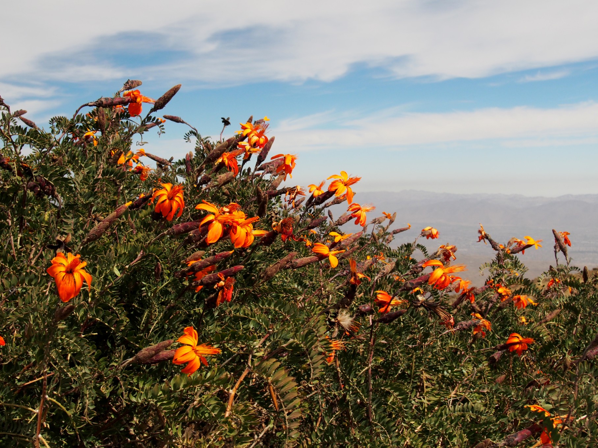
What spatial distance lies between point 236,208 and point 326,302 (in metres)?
0.91

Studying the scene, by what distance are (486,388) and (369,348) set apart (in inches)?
30.7

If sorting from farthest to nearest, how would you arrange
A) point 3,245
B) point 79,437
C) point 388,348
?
1. point 388,348
2. point 3,245
3. point 79,437

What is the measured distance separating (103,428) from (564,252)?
3.75 meters

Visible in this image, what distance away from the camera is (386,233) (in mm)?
4360

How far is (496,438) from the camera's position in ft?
6.35

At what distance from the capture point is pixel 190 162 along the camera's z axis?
8.60ft

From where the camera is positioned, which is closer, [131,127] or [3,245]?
[3,245]

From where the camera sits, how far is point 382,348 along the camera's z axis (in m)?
2.30

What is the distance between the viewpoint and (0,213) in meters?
2.24

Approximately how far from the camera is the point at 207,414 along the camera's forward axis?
1.53m

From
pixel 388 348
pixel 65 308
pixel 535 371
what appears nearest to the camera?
pixel 65 308

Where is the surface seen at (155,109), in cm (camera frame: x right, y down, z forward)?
(-88, -71, 250)

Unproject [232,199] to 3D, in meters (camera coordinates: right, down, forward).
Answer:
(-0.46, -0.17, 2.79)

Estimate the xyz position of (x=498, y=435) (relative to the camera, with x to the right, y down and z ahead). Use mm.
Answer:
(983, 1042, 1960)

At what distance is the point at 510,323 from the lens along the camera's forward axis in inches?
128

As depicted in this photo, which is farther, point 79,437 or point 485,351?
point 485,351

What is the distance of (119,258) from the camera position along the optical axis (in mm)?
1729

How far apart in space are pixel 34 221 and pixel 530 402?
9.27 feet

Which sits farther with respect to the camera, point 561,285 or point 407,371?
point 561,285

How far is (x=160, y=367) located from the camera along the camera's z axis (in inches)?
65.8

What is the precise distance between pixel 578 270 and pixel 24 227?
466 cm

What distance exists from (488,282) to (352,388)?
222 cm
